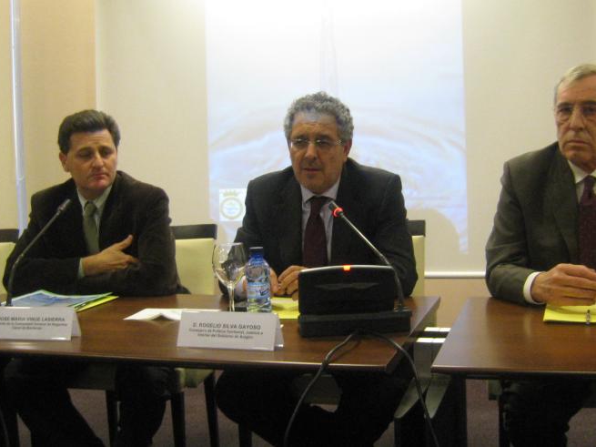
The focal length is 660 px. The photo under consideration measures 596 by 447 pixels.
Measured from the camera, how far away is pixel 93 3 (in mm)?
4307

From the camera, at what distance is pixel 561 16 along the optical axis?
12.0 feet

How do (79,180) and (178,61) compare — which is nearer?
(79,180)

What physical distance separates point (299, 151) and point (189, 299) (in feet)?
2.00

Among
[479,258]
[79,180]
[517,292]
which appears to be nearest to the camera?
[517,292]

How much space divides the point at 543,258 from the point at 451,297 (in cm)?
195

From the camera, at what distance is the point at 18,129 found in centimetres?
423

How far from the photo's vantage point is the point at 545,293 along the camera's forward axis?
1.69 m

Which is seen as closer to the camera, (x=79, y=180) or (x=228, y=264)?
(x=228, y=264)

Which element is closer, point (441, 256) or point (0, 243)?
point (0, 243)

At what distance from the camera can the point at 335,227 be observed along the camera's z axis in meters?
2.24

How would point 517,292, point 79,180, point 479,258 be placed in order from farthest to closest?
point 479,258 > point 79,180 > point 517,292

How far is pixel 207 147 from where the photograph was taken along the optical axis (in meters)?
4.30

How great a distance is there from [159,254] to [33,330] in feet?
2.64

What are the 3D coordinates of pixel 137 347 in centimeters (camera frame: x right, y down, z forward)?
(-36, 28, 150)

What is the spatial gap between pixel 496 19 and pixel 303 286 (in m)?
2.86

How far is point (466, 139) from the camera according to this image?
3.86 metres

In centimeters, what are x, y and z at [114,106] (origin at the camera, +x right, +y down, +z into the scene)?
(-121, -77, 443)

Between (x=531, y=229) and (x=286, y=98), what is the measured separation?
7.92 ft

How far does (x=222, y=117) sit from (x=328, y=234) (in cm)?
219

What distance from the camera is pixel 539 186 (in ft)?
6.63

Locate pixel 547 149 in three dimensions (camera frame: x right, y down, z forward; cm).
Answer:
(80, -24, 207)

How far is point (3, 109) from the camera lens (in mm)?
4166
